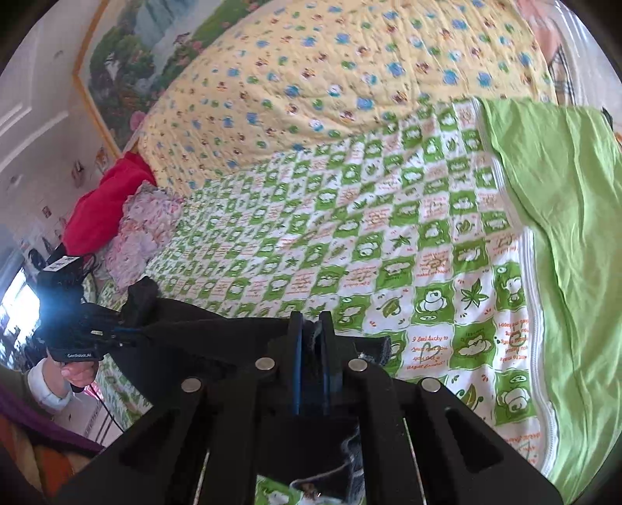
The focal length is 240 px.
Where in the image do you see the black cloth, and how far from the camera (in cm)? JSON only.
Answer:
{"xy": [218, 334], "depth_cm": 18.9}

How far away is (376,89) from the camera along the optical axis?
1.278ft

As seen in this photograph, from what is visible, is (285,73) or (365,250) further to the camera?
(285,73)

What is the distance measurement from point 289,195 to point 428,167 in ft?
0.913

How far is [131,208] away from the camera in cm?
69.6

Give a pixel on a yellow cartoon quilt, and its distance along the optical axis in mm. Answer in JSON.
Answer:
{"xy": [331, 78], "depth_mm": 401}

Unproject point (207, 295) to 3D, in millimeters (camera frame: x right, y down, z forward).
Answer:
(-180, 69, 394)

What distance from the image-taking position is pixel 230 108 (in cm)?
50.4

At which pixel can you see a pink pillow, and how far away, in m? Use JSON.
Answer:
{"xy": [144, 229], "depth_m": 0.695}

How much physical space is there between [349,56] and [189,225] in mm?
637

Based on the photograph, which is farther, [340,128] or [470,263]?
[340,128]

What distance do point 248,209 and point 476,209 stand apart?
0.463 m

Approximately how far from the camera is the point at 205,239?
0.558m

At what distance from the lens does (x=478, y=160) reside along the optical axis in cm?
28.2

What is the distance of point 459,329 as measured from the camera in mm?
162

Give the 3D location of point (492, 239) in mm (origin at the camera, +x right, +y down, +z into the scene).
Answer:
(185, -17, 189)

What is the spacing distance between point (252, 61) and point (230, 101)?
122mm

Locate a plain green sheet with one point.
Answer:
(564,214)

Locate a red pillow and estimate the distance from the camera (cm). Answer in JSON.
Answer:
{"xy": [105, 202], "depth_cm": 64.6}

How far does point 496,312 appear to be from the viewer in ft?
0.490

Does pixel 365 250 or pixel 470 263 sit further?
pixel 365 250

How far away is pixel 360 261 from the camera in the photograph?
0.279 meters
